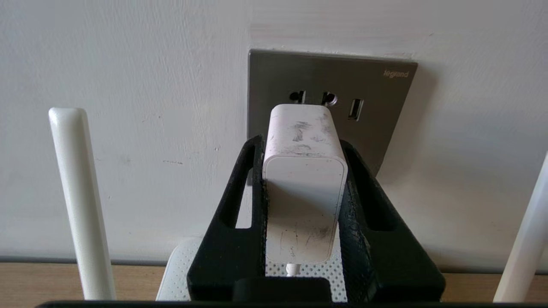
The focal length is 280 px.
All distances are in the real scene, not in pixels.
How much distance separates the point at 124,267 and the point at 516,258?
0.279m

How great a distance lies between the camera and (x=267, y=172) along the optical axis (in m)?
0.098

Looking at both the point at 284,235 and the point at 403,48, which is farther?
the point at 403,48

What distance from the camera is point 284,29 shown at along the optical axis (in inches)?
5.63

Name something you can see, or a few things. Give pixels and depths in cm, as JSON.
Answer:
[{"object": "white adapter", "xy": [305, 180], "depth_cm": 9.9}, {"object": "dark grey wall socket", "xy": [376, 111], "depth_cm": 15.9}]

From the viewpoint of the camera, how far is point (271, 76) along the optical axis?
0.482 ft

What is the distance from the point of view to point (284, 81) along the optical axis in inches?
5.86

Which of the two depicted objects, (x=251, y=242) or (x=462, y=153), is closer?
(x=251, y=242)

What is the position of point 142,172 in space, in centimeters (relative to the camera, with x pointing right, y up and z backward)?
(-9.2, -1.1, -19.6)

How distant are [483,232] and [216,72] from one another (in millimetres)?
246

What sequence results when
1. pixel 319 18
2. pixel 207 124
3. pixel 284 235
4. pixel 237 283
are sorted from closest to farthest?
pixel 237 283 < pixel 284 235 < pixel 319 18 < pixel 207 124

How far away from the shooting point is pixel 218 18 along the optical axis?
0.459 ft

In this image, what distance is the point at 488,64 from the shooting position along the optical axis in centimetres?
15.8

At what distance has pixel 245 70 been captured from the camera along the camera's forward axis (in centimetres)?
15.5

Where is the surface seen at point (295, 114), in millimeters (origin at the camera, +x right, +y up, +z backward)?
(9, 18, -121)

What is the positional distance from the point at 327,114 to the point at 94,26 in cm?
12.7

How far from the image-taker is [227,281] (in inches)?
2.57
